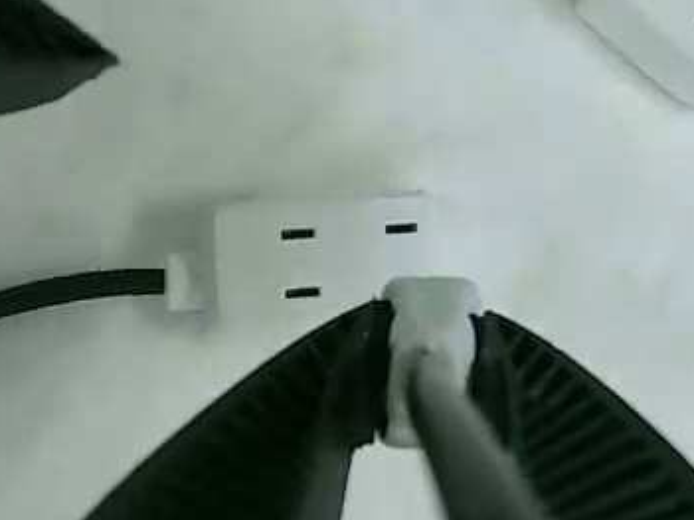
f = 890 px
**From this vantage point, how far off is the spot at (103, 147)? No need to be exact.**
About 0.20 m

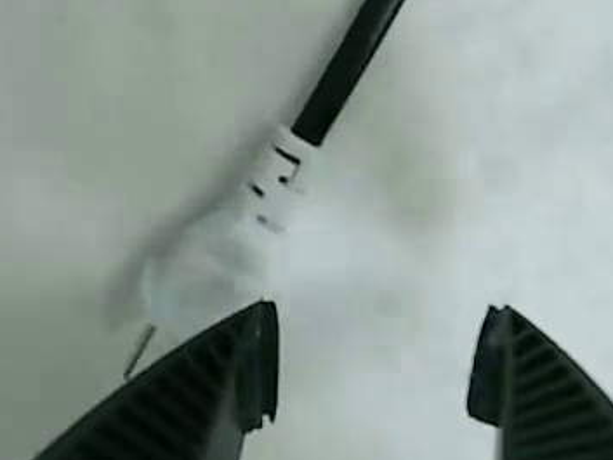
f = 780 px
**From this vantage point, how far off is the small white plug at (216, 264)? No need to be exact.**
About 0.14 m

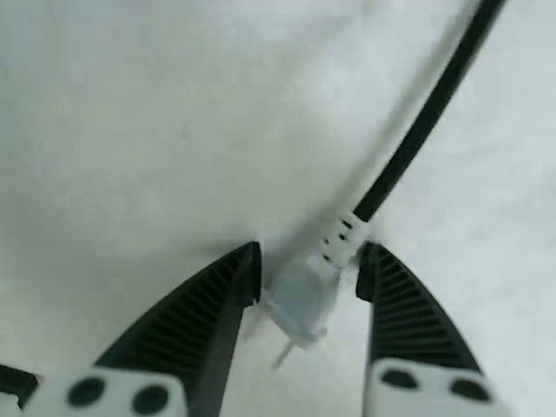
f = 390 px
**From this vantage point, how far off is the small white two-prong plug at (300, 300)? No need to be exact.**
About 0.13 m

